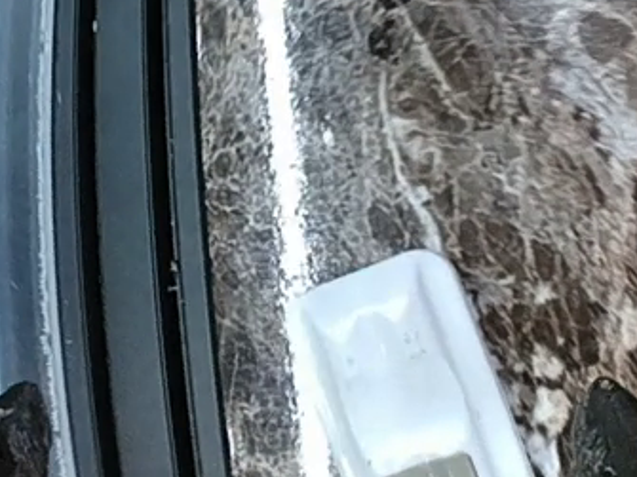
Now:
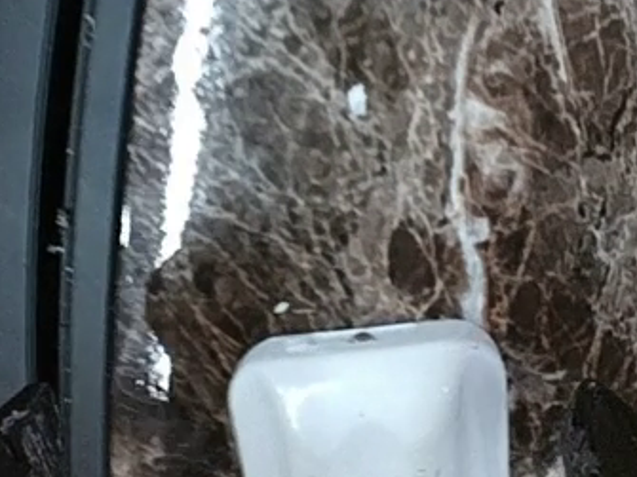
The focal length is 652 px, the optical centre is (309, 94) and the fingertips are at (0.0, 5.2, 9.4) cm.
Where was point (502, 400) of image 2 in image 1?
[457, 288]
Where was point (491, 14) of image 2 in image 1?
[392, 67]
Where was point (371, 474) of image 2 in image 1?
[377, 345]
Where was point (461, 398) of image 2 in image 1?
[421, 285]
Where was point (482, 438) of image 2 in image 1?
[446, 314]
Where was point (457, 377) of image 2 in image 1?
[415, 273]
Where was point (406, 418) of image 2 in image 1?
[389, 304]
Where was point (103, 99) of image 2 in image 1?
[186, 180]
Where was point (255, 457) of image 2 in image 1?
[302, 358]
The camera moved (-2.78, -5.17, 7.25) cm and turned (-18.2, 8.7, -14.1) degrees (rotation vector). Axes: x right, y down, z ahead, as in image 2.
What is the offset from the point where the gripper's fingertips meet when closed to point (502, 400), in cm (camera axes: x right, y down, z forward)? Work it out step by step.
In image 1: (457, 288)
Lens distortion: large, but it mostly cancels out here
With the camera's turn undone = (457, 288) rotated by (18.2, -8.7, 14.1) degrees = (328, 92)
Parallax in y = 92 - 400 = -308 px
Pixels from centre = 92 - 94 = -2 px
Depth = (focal length * move down - pixels from centre * move ahead) / parallax = (652 * (-5.17) - (-2) * 7.25) / (-308) = (-3370.84 - (-14.5)) / (-308) = -3356.34 / (-308) = 10.9 cm
Right of the camera: about 3.6 cm
Down from the camera: about 5.7 cm
Offset = (right, down, depth) - fingertips = (3.6, 5.7, 10.9) - (0.0, 5.2, 9.4) = (3.6, 0.5, 1.5) cm
Between the fingers? maybe
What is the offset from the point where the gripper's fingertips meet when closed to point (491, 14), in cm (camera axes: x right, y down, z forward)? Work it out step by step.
In image 1: (392, 67)
Lens distortion: small
With the camera's turn undone = (392, 67) rotated by (18.2, -8.7, 14.1) degrees = (326, -137)
Parallax in x = 326 - 491 = -165 px
Pixels from centre = 326 - 309 = 17 px
Depth = (focal length * move right - pixels from centre * move ahead) / parallax = (652 * (-2.78) - 17 * 7.25) / (-165) = (-1812.56 - 123.25) / (-165) = -1935.81 / (-165) = 11.7 cm
Right of the camera = (x - centre x) * depth / focal length = (491 - 309) * 11.7 / 652 = 3.3 cm
Down from the camera = (y - centre y) * depth / focal length = (14 - 94) * 11.7 / 652 = -1.4 cm
Offset = (right, down, depth) - fingertips = (3.3, -1.4, 11.7) - (0.0, 5.2, 9.4) = (3.3, -6.6, 2.3) cm
Between the fingers? no
